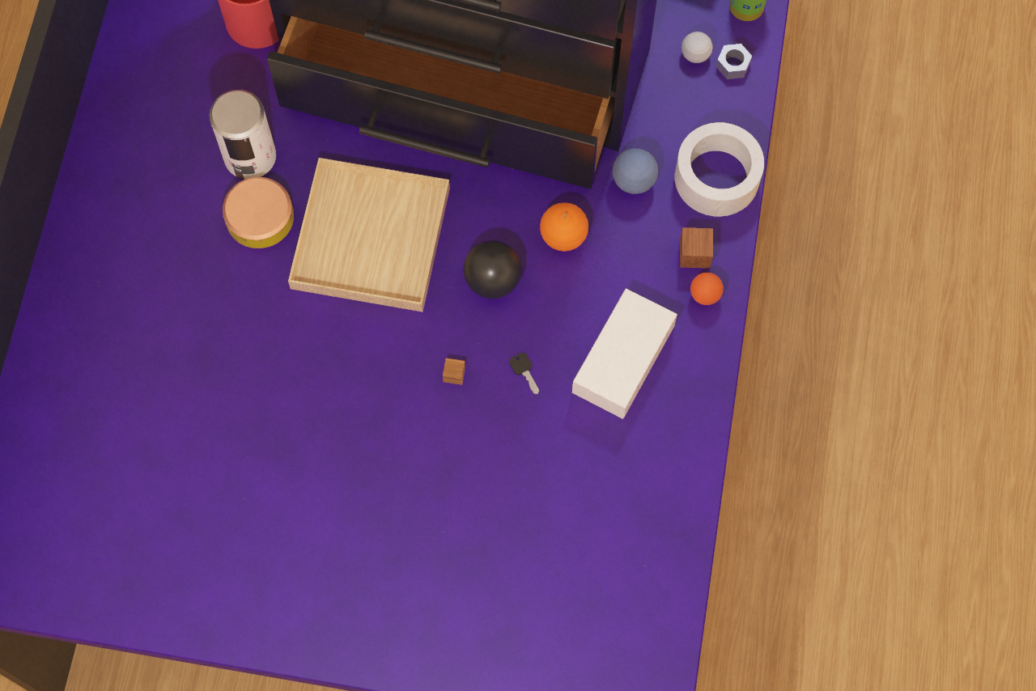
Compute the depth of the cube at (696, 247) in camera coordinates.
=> Roughly 2.15 metres.
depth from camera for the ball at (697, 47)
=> Roughly 2.25 metres.
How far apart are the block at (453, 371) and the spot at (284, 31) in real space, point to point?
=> Roughly 0.48 metres.
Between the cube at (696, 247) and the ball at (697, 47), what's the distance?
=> Roughly 0.28 metres.
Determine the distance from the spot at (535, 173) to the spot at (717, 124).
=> Roughly 0.24 metres.
